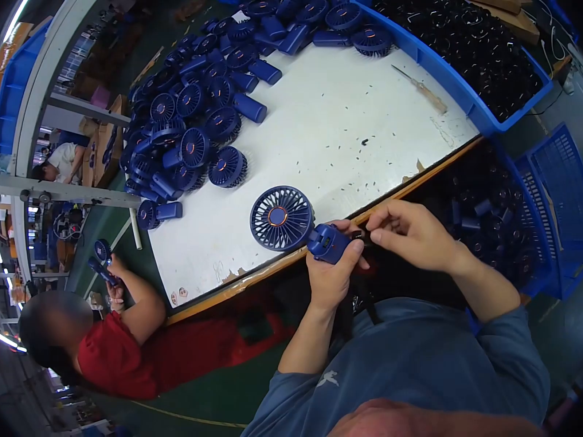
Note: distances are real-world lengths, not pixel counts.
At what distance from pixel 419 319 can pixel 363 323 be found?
0.123 m

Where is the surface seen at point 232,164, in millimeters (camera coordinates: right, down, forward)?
(-119, -110, 439)

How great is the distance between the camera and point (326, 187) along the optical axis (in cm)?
40.0

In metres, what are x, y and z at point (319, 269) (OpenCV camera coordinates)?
(0.039, 0.070, 0.304)

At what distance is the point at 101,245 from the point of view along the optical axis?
64.4 cm

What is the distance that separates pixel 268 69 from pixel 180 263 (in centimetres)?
54.3

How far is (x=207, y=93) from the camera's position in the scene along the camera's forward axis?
0.482 metres

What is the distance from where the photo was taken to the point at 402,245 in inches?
9.96

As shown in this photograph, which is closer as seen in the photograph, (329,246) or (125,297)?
(329,246)

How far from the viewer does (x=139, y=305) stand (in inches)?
20.11

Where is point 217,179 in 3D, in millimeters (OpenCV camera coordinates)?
(-156, -83, 452)

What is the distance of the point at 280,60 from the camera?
46.6cm

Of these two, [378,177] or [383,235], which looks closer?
[383,235]

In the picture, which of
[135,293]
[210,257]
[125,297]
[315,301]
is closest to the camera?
[315,301]

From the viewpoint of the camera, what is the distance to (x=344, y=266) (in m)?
0.288

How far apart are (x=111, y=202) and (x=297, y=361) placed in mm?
693

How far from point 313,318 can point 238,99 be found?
471 mm

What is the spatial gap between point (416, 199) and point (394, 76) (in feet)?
1.300

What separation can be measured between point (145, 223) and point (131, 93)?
960 mm

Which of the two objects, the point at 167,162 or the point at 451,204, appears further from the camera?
the point at 451,204

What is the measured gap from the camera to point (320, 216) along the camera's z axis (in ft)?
1.322

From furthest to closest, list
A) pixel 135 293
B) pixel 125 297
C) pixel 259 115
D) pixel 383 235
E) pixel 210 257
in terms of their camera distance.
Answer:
pixel 125 297 → pixel 135 293 → pixel 210 257 → pixel 259 115 → pixel 383 235

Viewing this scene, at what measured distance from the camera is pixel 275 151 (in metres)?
0.447
